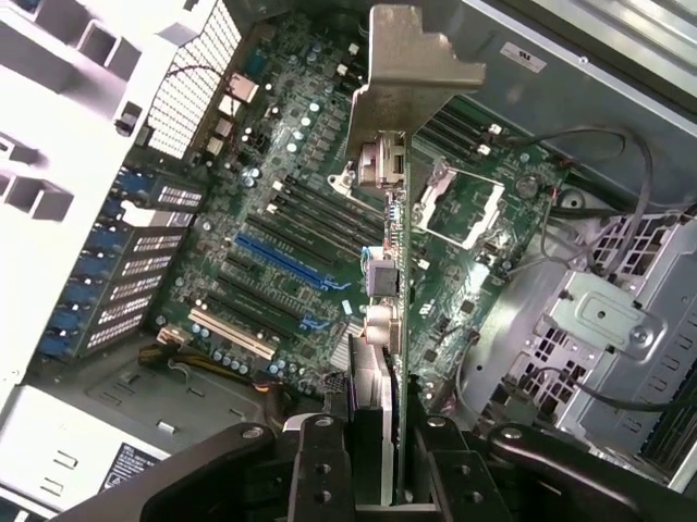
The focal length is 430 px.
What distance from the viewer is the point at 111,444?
26.6 centimetres

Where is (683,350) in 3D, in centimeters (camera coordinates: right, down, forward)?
(26.2, 6.6, 33.1)

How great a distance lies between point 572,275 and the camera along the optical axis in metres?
0.323

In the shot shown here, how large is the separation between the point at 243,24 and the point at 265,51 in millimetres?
47

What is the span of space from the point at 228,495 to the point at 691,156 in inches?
13.37

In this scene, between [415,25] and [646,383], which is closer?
[415,25]

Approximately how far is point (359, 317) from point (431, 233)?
10.3cm

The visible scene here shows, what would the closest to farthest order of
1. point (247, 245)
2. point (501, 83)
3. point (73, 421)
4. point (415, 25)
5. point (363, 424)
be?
1. point (415, 25)
2. point (363, 424)
3. point (73, 421)
4. point (501, 83)
5. point (247, 245)

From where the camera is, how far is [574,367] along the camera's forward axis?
353 millimetres

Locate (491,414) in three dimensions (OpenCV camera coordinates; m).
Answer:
(0.119, 0.123, 0.353)

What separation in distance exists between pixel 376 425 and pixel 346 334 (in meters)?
0.284

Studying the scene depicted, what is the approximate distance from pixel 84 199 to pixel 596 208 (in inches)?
16.94

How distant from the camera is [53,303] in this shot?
25.3cm

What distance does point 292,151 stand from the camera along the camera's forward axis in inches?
15.21

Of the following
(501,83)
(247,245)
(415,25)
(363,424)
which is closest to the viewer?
(415,25)

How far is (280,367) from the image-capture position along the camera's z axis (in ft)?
1.314

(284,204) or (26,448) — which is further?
(284,204)

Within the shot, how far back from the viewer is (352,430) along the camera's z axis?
11.7 centimetres

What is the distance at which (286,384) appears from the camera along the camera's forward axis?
397mm

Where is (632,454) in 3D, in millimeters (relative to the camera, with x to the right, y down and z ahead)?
(225, 149, 335)

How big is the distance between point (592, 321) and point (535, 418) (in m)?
0.090

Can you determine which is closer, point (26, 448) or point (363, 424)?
point (363, 424)

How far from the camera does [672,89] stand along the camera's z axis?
0.807 feet
